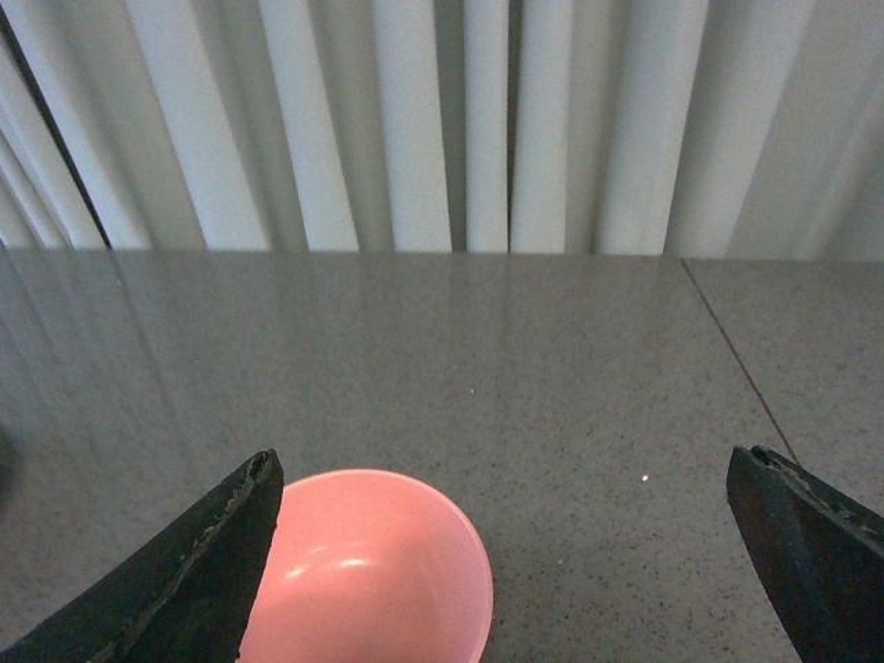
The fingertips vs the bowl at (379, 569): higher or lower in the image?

Higher.

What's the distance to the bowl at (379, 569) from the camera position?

30.4cm.

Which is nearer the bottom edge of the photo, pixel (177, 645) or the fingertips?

Pixel (177, 645).

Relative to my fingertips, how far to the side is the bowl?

Left by 4.4cm.

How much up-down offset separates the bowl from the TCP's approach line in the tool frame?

Down by 19.4cm.

